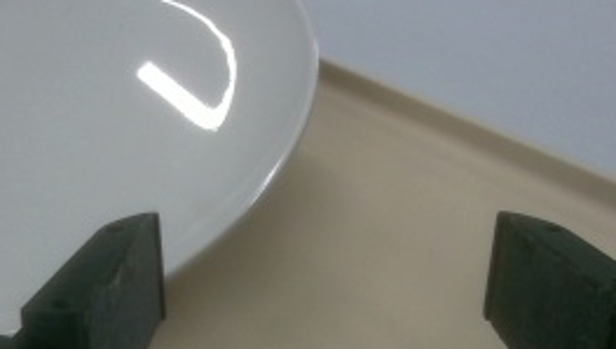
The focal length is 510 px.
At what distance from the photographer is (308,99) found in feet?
0.552

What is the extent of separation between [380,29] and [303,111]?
18.2cm

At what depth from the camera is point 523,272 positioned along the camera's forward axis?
0.088 m

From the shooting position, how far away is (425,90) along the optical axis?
0.924ft

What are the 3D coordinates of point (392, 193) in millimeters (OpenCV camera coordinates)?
(37, 9, 228)

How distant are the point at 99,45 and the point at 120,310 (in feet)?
0.604

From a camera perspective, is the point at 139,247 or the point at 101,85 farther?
the point at 101,85

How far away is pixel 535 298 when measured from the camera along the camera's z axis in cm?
8.5

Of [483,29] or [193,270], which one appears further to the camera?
[483,29]

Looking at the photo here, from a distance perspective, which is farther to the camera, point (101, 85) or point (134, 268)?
point (101, 85)

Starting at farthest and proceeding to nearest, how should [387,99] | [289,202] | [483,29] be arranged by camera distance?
[483,29] > [387,99] > [289,202]

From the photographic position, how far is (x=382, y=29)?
32.8 centimetres

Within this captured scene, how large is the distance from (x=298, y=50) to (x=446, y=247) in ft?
0.315

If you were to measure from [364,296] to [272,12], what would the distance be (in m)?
0.115

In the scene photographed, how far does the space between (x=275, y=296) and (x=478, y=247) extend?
0.083 m

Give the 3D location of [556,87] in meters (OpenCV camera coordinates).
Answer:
(0.130, -0.045, 0.277)

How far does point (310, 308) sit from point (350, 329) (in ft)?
0.056

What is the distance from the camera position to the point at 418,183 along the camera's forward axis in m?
0.231

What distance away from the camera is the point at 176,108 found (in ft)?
0.694

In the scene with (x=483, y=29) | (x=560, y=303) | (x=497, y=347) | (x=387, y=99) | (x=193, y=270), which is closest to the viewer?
(x=560, y=303)

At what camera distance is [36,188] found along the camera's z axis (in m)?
0.199

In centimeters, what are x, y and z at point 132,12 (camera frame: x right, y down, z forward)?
(-8.0, -7.3, 23.1)

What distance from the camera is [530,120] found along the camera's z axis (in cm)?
25.9
